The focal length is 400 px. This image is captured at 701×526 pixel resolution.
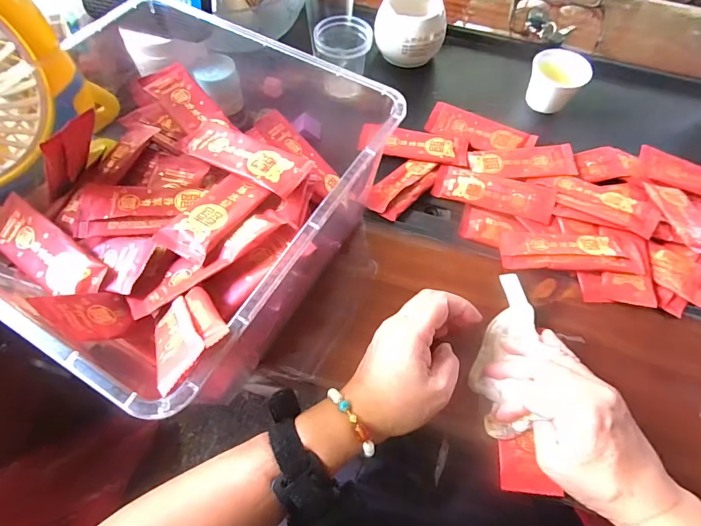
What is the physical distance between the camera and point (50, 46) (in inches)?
14.29

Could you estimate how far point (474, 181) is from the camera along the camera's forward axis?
47.6cm

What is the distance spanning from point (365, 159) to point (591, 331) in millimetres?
280

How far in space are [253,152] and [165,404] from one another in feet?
0.80

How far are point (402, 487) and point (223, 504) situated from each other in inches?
9.68

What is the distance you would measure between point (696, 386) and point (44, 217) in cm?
61.1

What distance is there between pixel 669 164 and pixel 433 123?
29.5 centimetres

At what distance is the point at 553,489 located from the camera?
12.41 inches

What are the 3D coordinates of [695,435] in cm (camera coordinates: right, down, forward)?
(30.3, 15.1, 34.9)

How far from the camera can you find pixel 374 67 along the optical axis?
630 mm

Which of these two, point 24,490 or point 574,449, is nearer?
point 574,449

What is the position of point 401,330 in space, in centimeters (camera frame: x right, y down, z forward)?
(4.1, 5.4, 31.7)

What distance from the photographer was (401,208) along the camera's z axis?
46.3cm

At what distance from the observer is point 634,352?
38.2 centimetres

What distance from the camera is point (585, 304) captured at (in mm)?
402

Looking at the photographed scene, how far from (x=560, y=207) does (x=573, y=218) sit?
0.73 inches

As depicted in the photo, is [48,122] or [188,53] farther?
[188,53]

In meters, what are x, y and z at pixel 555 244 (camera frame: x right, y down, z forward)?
(0.218, -0.020, 0.424)

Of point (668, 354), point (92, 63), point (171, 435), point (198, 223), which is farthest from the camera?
point (171, 435)

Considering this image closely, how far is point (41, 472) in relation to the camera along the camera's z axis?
71.0 cm

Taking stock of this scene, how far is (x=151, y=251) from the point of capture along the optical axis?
32.4 centimetres

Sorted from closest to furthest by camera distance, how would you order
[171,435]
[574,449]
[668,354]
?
1. [574,449]
2. [668,354]
3. [171,435]

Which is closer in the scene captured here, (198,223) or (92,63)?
(198,223)
